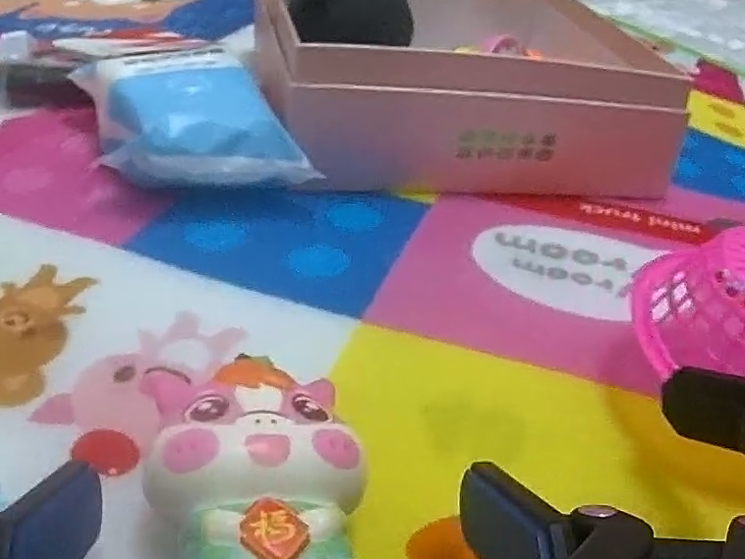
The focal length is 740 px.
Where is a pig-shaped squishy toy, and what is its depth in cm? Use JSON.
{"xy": [261, 513], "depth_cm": 14.1}
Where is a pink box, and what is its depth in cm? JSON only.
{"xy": [473, 130], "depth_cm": 30.7}
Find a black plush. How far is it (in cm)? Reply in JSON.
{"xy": [355, 7], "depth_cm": 37.7}
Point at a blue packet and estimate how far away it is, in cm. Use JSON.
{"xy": [188, 120], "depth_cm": 28.2}
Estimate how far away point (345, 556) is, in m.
0.139
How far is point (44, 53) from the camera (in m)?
0.397
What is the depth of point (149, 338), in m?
0.228
